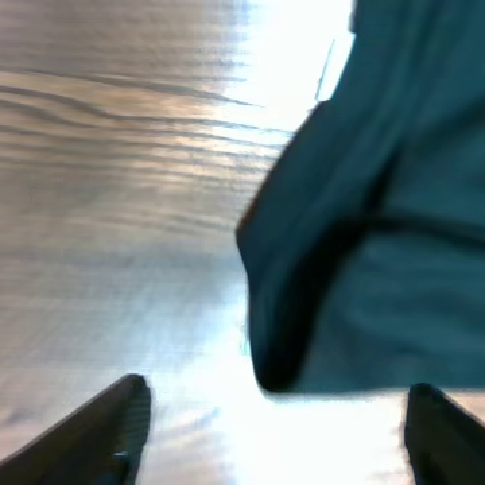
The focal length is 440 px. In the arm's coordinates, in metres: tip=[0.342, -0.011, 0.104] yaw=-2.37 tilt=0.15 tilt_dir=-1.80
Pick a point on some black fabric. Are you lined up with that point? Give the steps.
Black fabric: pixel (474, 233)
Where the gripper would land: (247, 227)
Offset right in the picture ~ 0.111 m
Offset up in the picture ~ -0.008 m
Picture right, in the arm's axes = (cos(yaw), sin(yaw)) = (cos(-2.37), sin(-2.37)) = (-0.717, -0.697)
Picture up, in the arm's axes = (-sin(yaw), cos(yaw)) = (0.697, -0.717)
Move = offset right * picture right + offset up * picture up = 0.111 * (-0.717, -0.697) + (-0.008) * (0.697, -0.717) = (-0.085, -0.072) m
Goal = tip + move = (0.342, -0.011) + (-0.085, -0.072) = (0.257, -0.083) m
Distance to move = sqrt((-0.085)**2 + (-0.072)**2) = 0.111 m
Lined up (within 0.02 m)? 0.111 >= 0.02, so no
